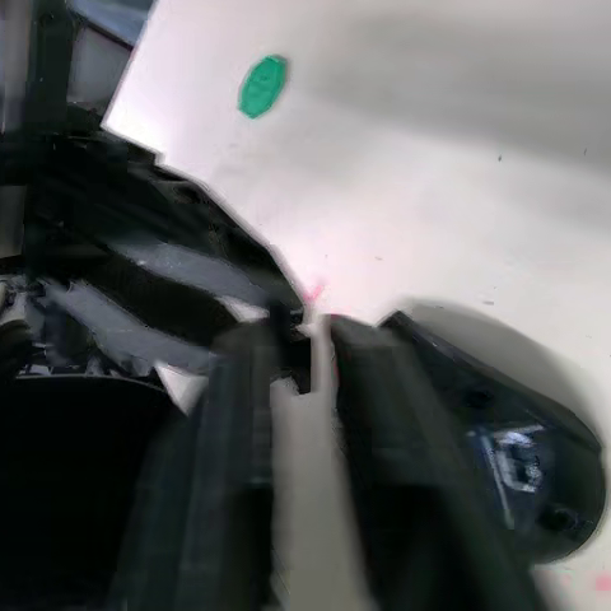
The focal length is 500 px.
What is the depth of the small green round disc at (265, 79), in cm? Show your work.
Actual span ≈ 4.7 cm
Edges: (247, 117), (278, 55)
Apparent span = √((278 - 247)² + (117 - 55)²) = 69 px
Distance from the camera = focal length × actual span / apparent span = 500 × 4.7 / 69 = 34.1 cm
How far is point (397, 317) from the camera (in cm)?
20.6
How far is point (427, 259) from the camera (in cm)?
22.5
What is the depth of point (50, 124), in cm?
11.7
